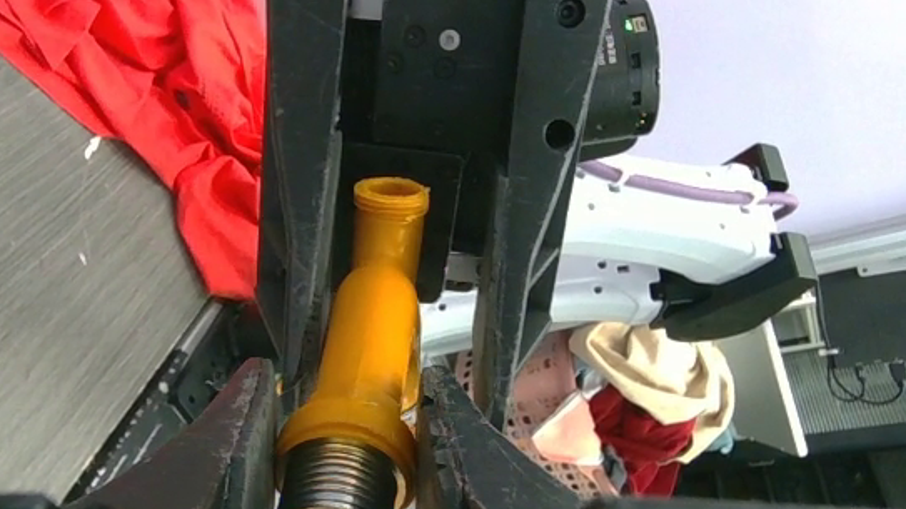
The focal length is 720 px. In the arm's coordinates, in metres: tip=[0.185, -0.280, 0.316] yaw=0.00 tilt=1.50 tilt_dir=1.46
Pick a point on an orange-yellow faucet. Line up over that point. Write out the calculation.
Orange-yellow faucet: at (347, 436)
Where the gripper would land: (337, 381)
Gap right in the picture ≈ -0.013 m
Gap up in the picture ≈ -0.018 m
Picture right, in the arm's axes = (cos(yaw), sin(yaw)) = (cos(0.00), sin(0.00)) = (1.000, 0.000)
Picture up, in the arm's axes = (-sin(yaw), cos(yaw)) = (0.000, 1.000)
Move = gap right · picture right + gap up · picture up = -0.013 · (1.000, 0.000) + (-0.018) · (0.000, 1.000) = (-0.013, -0.018) m
Goal = tip + move = (0.185, -0.280) + (-0.013, -0.018) = (0.172, -0.298) m
Length of the move = √((-0.013)² + (-0.018)²) = 0.022 m
Lined up to begin with (within 0.02 m)? 0.022 ≥ 0.02, so no
